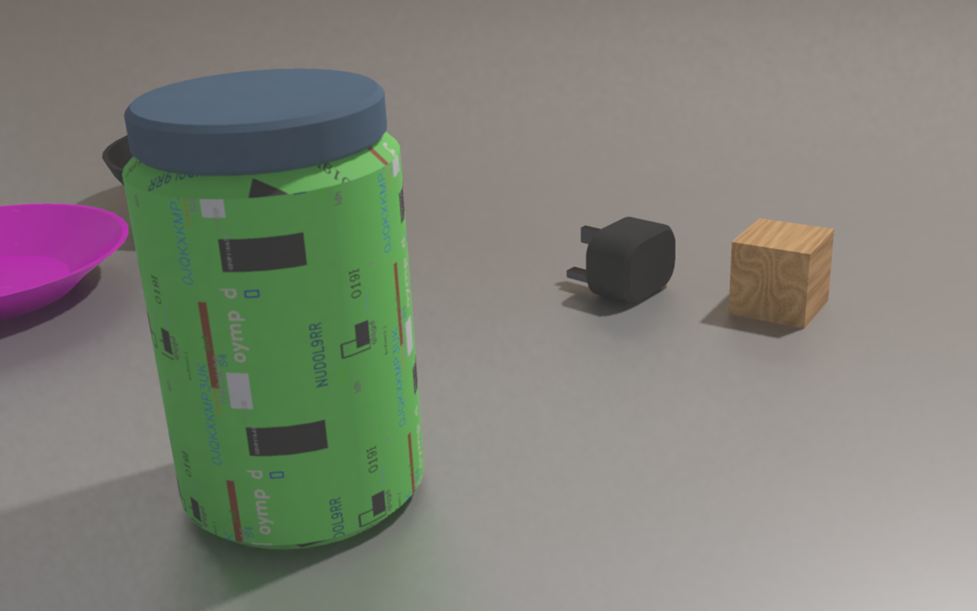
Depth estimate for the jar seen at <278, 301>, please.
Looks like 33.0 centimetres.
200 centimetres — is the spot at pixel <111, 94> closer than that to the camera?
Yes.
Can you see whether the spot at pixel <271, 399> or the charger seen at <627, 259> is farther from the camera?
The charger seen at <627, 259> is deeper.
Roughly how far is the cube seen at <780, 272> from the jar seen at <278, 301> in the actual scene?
26.2 centimetres or so.
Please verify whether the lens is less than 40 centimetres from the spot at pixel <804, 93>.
No.
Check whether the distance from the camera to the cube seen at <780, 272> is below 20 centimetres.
No.
